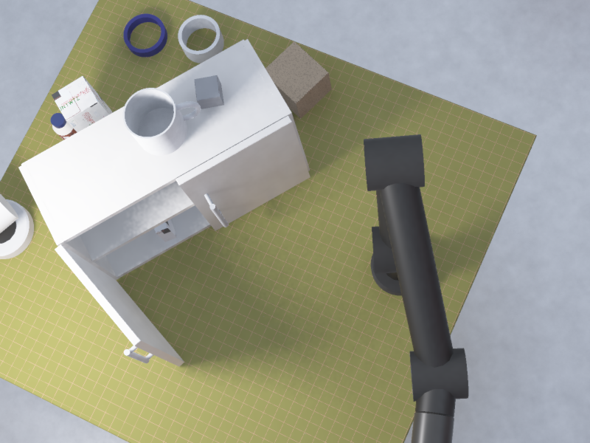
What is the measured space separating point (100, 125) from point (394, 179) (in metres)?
0.540

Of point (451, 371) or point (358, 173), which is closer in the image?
point (451, 371)

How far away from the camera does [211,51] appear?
2.055m

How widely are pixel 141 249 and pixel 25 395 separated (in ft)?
3.602

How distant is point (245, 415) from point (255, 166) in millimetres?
497

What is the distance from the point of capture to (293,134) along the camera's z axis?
5.706 feet

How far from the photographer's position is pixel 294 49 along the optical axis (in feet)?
6.502

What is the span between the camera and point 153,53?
2104 millimetres

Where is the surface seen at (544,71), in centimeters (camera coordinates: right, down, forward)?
(76.3, -45.9, 293.4)

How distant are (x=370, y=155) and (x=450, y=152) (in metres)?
0.446

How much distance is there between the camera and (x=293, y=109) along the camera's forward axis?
202.3 centimetres

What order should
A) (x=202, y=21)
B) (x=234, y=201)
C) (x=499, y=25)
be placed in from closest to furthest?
(x=234, y=201) < (x=202, y=21) < (x=499, y=25)

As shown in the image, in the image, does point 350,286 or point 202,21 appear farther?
point 202,21

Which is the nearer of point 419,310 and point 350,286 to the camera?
point 419,310

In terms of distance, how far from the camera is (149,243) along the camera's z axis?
1993 millimetres

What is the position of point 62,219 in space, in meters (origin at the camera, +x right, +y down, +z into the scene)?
(-0.408, -0.003, 1.684)

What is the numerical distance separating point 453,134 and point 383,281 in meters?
0.351

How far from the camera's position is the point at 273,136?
1702mm

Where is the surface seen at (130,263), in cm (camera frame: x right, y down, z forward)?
(-34.1, 8.8, 198.7)

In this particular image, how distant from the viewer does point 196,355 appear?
1.936 metres

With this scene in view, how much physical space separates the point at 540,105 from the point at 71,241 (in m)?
1.682

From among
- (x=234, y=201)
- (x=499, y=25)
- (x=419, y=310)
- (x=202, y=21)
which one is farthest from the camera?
(x=499, y=25)

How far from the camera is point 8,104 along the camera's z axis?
3.110 m
